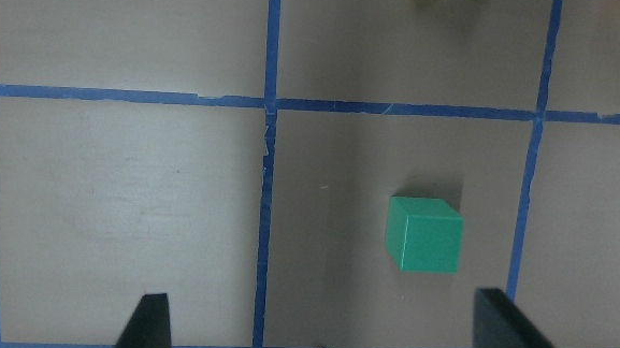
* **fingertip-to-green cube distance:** 27.0 cm.
